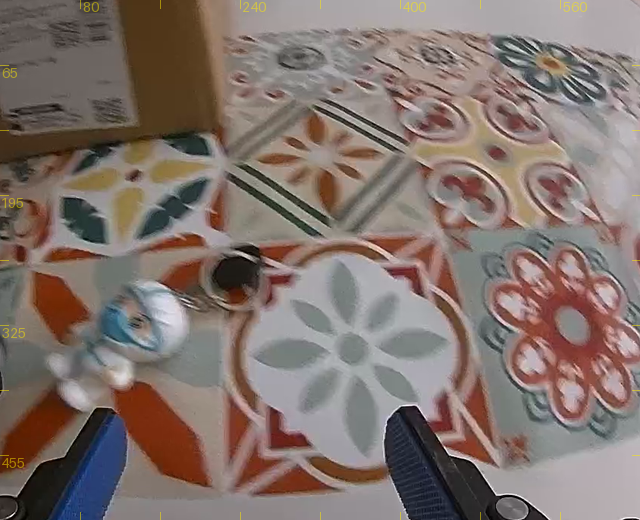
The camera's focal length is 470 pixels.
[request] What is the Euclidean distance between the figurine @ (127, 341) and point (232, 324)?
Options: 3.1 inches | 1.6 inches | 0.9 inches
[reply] 1.6 inches
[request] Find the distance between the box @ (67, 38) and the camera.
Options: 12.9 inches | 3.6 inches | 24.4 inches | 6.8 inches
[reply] 6.8 inches
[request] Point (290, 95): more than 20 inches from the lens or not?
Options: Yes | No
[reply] No
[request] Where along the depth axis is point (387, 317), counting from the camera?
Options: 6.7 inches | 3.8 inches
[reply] 6.7 inches
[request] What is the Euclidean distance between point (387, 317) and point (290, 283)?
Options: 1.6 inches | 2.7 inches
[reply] 1.6 inches
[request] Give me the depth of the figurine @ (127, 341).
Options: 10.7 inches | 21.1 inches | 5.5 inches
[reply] 5.5 inches
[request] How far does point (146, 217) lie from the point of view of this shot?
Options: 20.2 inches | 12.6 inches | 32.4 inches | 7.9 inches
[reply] 7.9 inches
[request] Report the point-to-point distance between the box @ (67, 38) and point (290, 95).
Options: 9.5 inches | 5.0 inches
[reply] 5.0 inches
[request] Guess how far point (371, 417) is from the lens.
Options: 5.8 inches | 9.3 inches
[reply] 5.8 inches
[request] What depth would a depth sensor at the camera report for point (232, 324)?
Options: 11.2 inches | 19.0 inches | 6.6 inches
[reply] 6.6 inches
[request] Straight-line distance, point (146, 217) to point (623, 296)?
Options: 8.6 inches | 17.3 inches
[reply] 8.6 inches
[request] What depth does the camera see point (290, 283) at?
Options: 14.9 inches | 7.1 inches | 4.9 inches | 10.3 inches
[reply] 7.1 inches
